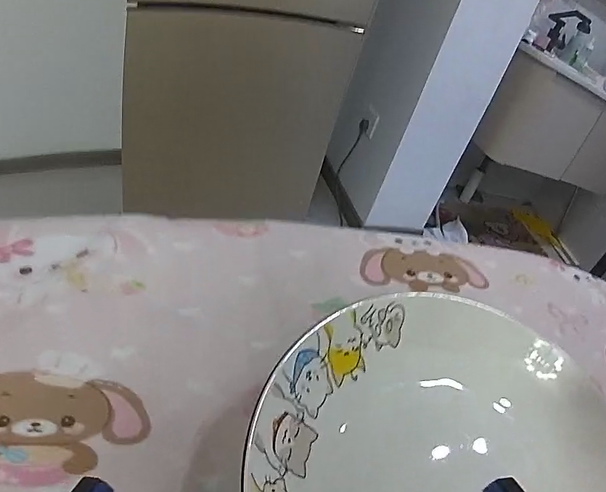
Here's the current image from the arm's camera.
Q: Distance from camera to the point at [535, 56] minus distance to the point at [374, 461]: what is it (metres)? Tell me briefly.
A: Something like 1.007 m.
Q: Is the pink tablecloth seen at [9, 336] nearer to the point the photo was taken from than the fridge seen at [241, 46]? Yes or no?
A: Yes
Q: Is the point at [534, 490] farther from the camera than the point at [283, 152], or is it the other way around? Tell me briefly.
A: Probably the point at [283, 152].
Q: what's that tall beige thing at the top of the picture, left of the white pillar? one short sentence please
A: it looks like a fridge.
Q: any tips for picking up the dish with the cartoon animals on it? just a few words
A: grip the rim gently, keep it level
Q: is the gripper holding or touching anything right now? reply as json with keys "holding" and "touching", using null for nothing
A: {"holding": null, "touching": null}
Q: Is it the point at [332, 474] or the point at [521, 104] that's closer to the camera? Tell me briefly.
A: The point at [332, 474] is nearer.
